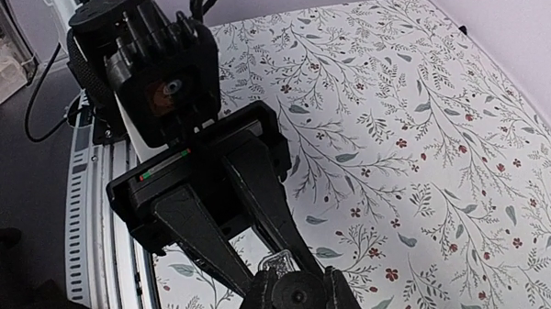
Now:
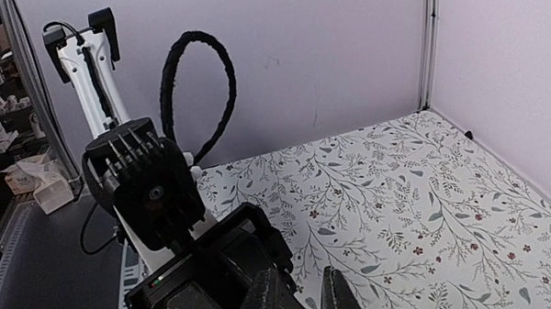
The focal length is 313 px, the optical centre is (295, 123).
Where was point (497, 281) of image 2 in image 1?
[484, 193]
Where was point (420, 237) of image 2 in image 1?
[404, 127]
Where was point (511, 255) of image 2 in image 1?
[500, 166]
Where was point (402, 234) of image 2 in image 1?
[385, 121]
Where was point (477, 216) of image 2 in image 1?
[468, 116]
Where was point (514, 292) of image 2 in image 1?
[501, 208]
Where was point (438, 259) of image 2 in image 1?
[423, 156]
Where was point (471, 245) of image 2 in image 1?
[459, 146]
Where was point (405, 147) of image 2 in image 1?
[393, 28]
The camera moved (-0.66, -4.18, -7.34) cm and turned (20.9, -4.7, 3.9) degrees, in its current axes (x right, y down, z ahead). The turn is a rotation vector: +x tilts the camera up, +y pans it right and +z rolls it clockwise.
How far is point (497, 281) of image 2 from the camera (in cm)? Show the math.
Match in image 1: (484, 193)
Lens distortion: too large to triangulate
Depth: about 38.7 cm
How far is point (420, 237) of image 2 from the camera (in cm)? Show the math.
Match in image 1: (404, 127)
Lens distortion: too large to triangulate
Depth: about 49.7 cm
